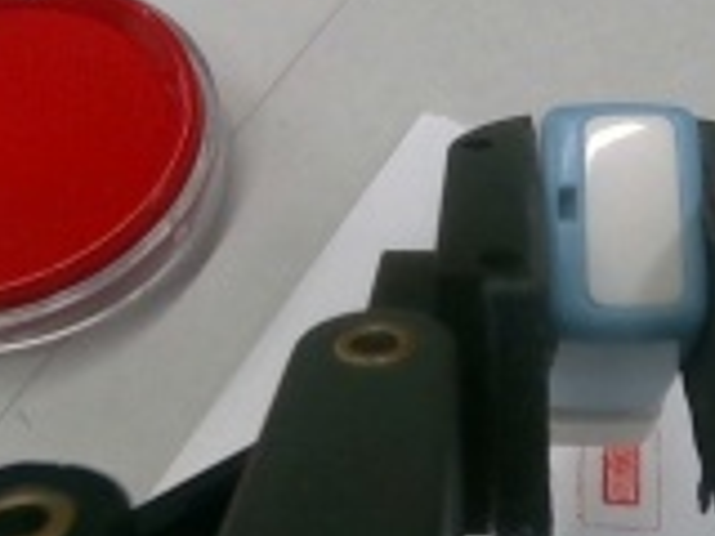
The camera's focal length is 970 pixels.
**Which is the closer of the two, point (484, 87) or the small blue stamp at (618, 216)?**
the small blue stamp at (618, 216)

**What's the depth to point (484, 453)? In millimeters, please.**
88 millimeters

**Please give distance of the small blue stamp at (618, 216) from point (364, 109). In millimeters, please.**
113 millimeters

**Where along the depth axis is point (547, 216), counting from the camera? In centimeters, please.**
9.9 centimeters

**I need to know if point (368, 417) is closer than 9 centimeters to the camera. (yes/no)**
yes

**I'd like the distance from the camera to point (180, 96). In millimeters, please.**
194 millimeters

